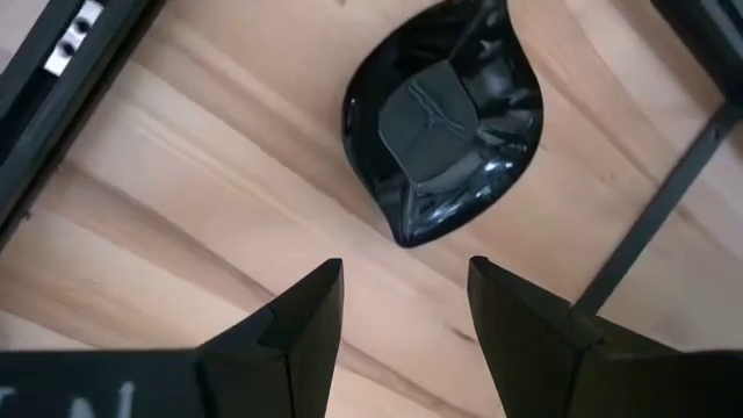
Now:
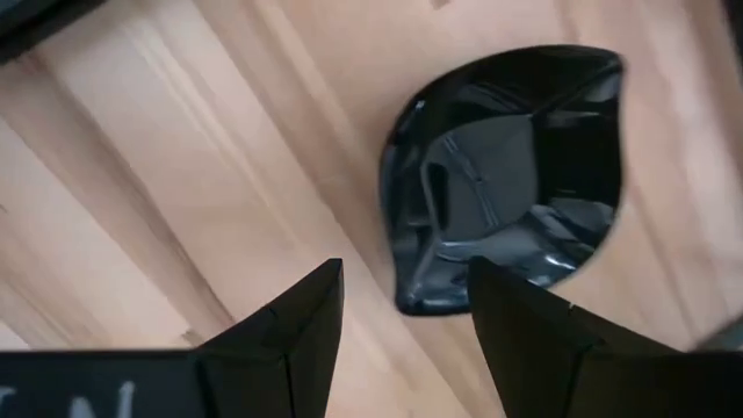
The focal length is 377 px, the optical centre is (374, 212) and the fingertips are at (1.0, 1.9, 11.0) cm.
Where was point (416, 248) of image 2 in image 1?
[400, 197]
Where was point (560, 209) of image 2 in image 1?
[488, 125]
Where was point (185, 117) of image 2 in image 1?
[189, 165]
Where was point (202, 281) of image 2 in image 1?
[248, 278]
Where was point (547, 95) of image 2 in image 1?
[454, 39]
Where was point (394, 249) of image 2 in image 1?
[381, 204]
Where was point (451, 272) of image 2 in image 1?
[425, 203]
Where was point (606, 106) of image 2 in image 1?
[504, 31]
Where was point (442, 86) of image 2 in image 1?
[369, 65]
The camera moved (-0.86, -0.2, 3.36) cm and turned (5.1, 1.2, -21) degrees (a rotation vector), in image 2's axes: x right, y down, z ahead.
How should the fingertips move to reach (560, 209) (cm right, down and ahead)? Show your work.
Match in image 1: (488, 125)
Lens distortion: small
With the camera's turn undone = (488, 125) rotated by (-5.1, -1.2, 21) degrees = (495, 204)
Parallax in x = 495 − 560 = -65 px
Pixels from centre = 495 − 374 = 121 px
Depth = (focal length × move right − pixels from centre × move ahead) ÷ parallax = (377 × (-0.86) − 121 × 3.36) ÷ (-65) = (-324.22 − 406.56) ÷ (-65) = -730.78 ÷ (-65) = 11.2 cm
Right of the camera = (x − centre x) × depth ÷ focal length = (560 − 374) × 11.2 ÷ 377 = 5.5 cm
Down from the camera = (y − centre y) × depth ÷ focal length = (209 − 212) × 11.2 ÷ 377 = -0.1 cm
From the fingertips = (right, down, depth) − fingertips = (5.5, -0.1, 11.2) − (1.0, 1.9, 11.0) = (4.5, -2.0, 0.2) cm
Between the fingers? maybe
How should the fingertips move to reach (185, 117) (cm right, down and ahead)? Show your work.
Match in image 1: (189, 165)
Lens distortion: small
With the camera's turn undone = (189, 165) rotated by (-5.1, -1.2, 21) degrees = (205, 134)
Parallax in x = 205 − 185 = 20 px
Pixels from centre = 205 − 374 = -169 px
Depth = (focal length × move right − pixels from centre × move ahead) ÷ parallax = (377 × (-0.86) − (-169) × 3.36) ÷ 20 = (-324.22 − (-567.84)) ÷ 20 = 243.62 ÷ 20 = 12.2 cm
Right of the camera = (x − centre x) × depth ÷ focal length = (185 − 374) × 12.2 ÷ 377 = -6.1 cm
Down from the camera = (y − centre y) × depth ÷ focal length = (117 − 212) × 12.2 ÷ 377 = -3.1 cm
From the fingertips = (right, down, depth) − fingertips = (-6.1, -3.1, 12.2) − (1.0, 1.9, 11.0) = (-7.1, -5.0, 1.2) cm
Between the fingers? no
